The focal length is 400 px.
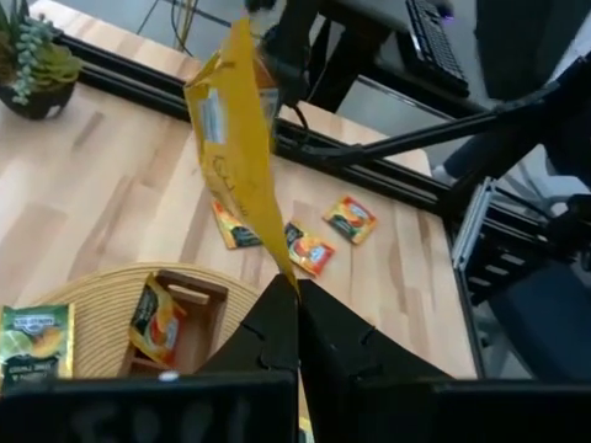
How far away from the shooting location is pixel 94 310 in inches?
14.80

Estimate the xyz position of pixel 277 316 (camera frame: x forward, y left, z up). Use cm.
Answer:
(8.0, 0.4, -1.9)

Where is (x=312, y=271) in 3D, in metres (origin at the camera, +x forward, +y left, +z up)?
(0.520, -0.020, -0.065)

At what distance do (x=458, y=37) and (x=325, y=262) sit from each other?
33.43 inches

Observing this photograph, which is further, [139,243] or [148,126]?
[148,126]

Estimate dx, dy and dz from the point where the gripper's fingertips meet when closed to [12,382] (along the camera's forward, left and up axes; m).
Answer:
(0.201, 0.237, -0.114)

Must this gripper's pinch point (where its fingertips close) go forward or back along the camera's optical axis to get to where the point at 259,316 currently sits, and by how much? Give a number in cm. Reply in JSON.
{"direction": "back", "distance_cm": 3.0}

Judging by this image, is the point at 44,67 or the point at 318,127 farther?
the point at 318,127

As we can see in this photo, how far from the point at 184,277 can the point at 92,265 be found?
0.117 metres

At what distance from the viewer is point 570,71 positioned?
0.524 meters

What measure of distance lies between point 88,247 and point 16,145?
0.552ft

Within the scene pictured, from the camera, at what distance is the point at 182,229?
0.481 metres

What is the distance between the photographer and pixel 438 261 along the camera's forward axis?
25.22 inches

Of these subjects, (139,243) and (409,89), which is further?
(409,89)

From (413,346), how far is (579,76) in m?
0.393

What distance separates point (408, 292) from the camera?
57.3 cm

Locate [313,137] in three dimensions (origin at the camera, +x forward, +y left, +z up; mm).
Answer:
(676, -28, 141)

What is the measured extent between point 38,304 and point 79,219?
109 millimetres

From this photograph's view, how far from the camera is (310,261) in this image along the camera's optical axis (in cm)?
52.9

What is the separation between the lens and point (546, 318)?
138.5 centimetres

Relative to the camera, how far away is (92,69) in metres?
0.567

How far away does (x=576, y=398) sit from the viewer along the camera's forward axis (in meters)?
0.038

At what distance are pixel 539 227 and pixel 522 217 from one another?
0.123 feet

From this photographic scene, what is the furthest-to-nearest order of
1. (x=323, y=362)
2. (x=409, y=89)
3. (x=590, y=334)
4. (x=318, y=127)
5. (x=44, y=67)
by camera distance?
(x=590, y=334)
(x=409, y=89)
(x=318, y=127)
(x=44, y=67)
(x=323, y=362)

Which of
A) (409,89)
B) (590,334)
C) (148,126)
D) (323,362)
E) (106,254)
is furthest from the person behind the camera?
(590,334)

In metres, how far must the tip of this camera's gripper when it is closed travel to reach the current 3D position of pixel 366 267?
0.470

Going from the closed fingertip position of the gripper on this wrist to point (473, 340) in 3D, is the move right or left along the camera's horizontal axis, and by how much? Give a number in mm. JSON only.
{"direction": "right", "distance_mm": 243}
